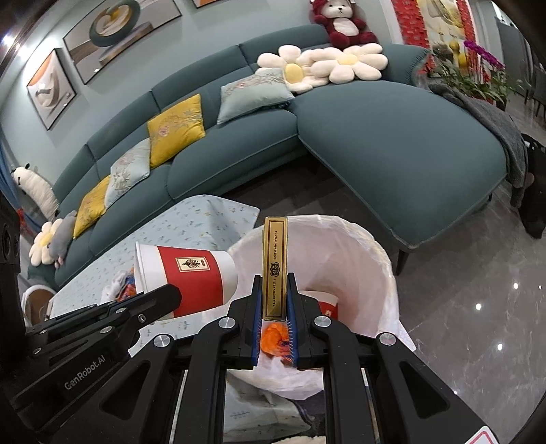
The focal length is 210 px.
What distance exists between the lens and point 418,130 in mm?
464

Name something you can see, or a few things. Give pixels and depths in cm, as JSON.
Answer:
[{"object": "white bag", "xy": [369, 273], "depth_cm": 27.4}]

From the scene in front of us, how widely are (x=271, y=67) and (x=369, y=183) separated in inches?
45.01

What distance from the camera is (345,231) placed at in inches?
11.25

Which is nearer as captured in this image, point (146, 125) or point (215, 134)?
point (215, 134)

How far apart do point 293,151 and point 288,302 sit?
38.80 inches

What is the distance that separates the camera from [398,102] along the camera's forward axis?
598mm

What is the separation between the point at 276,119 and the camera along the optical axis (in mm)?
894

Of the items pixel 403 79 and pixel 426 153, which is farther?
pixel 403 79

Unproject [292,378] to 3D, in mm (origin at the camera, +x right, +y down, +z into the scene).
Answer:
(18, 151, 176)

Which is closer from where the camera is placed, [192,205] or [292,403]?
[292,403]

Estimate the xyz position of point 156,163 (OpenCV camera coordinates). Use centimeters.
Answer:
(-71.3, -39.9, 109.1)

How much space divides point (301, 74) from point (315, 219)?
1.29m

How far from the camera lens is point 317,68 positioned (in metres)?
1.02

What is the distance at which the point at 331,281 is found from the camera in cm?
40.2

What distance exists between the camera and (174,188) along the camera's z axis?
0.92 metres

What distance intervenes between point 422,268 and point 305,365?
75.6cm

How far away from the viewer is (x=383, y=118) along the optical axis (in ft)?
1.83
